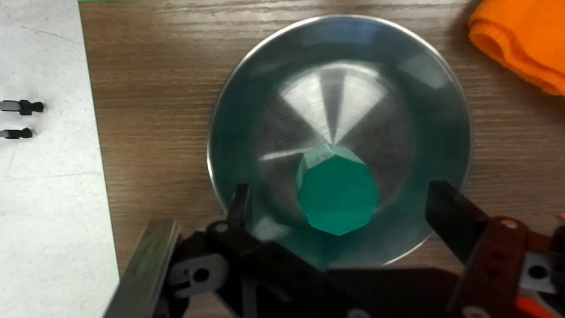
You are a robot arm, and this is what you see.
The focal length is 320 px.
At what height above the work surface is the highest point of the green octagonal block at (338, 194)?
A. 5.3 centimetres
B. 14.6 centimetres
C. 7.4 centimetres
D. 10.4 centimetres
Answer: A. 5.3 centimetres
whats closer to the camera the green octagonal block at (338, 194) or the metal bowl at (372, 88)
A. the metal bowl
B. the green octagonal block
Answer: B. the green octagonal block
